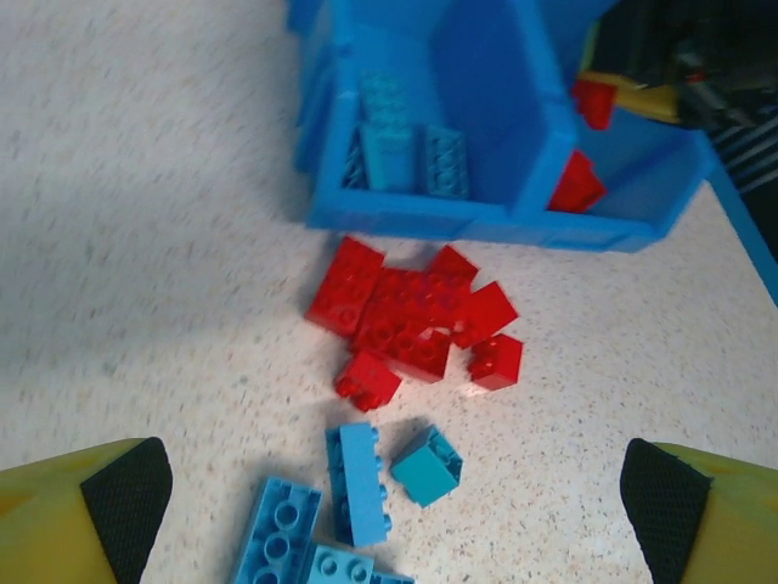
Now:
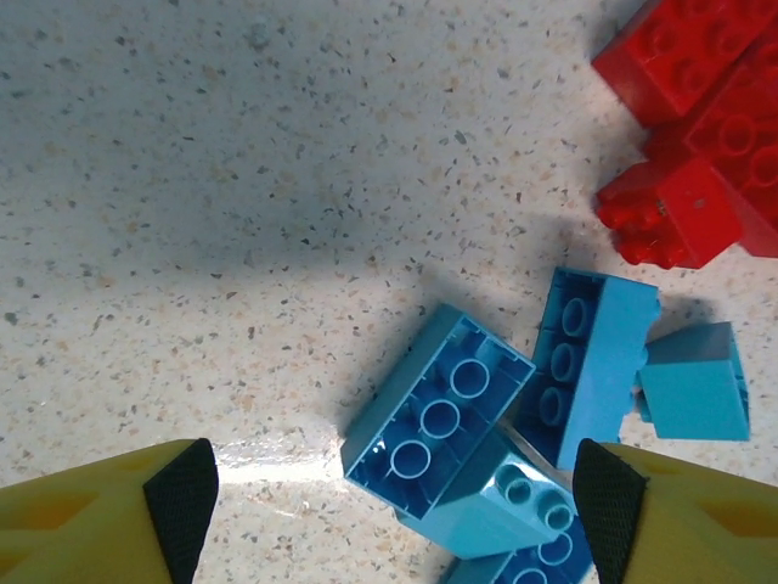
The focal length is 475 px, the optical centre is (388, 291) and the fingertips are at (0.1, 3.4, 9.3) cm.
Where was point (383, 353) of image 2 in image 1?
[234, 525]
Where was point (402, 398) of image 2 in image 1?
[247, 545]
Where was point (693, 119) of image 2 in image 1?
[358, 332]
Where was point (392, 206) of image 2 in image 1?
[213, 432]
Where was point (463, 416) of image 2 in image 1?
[293, 543]
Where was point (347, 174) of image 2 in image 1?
[181, 424]
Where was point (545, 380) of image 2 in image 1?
[340, 500]
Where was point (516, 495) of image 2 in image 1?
[328, 570]
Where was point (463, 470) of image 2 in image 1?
[301, 575]
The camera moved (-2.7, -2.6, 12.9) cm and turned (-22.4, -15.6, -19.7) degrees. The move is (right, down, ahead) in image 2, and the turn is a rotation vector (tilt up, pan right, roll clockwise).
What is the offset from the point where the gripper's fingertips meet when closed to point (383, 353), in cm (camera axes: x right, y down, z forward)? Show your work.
Match in image 1: (234, 525)
Lens distortion: small
Without the rotation = (234, 525) rotated by (22.4, 15.6, 19.7) degrees = (344, 284)
Parallax in y = 284 − 353 = -69 px
Pixels from centre = 284 − 291 = -7 px
Depth = (focal length × move down − pixels from centre × move ahead) / parallax = (475 × (-2.6) − (-7) × 12.9) / (-69) = (-1235 − (-90.3)) / (-69) = -1144.7 / (-69) = 16.6 cm
Right of the camera = (x − centre x) × depth / focal length = (383 − 388) × 16.6 / 475 = -0.2 cm
Down from the camera = (y − centre y) × depth / focal length = (353 − 291) × 16.6 / 475 = 2.2 cm
From the fingertips = (right, down, depth) − fingertips = (-0.2, 2.2, 16.6) − (0.1, 3.4, 9.3) = (-0.3, -1.2, 7.3) cm
Between the fingers? no
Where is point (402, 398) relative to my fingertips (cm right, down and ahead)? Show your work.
Match in image 1: (247, 545)
Lens distortion: small
Without the rotation = (247, 545) rotated by (22.4, 15.6, 19.7) degrees = (350, 303)
Parallax in y = 303 − 398 = -95 px
Pixels from centre = 303 − 291 = 12 px
Depth = (focal length × move down − pixels from centre × move ahead) / parallax = (475 × (-2.6) − 12 × 12.9) / (-95) = (-1235 − 154.8) / (-95) = -1389.8 / (-95) = 14.6 cm
Right of the camera = (x − centre x) × depth / focal length = (402 − 388) × 14.6 / 475 = 0.4 cm
Down from the camera = (y − centre y) × depth / focal length = (398 − 291) × 14.6 / 475 = 3.3 cm
From the fingertips = (right, down, depth) − fingertips = (0.4, 3.3, 14.6) − (0.1, 3.4, 9.3) = (0.3, -0.1, 5.3) cm
Between the fingers? no
